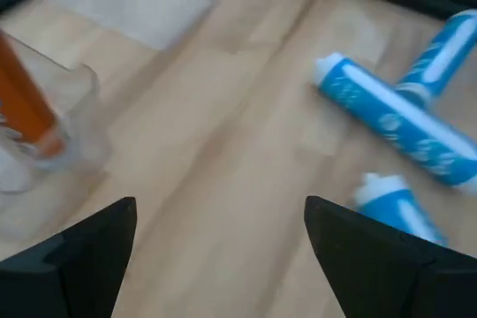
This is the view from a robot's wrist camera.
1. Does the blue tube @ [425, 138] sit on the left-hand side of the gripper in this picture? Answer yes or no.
No.
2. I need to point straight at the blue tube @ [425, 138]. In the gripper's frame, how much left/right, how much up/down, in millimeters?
It's 240 mm right and 26 mm down in the gripper's frame.
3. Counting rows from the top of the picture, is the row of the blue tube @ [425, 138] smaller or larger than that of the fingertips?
The row number is smaller for the blue tube @ [425, 138].
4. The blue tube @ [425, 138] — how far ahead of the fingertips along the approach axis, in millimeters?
Something like 205 mm.
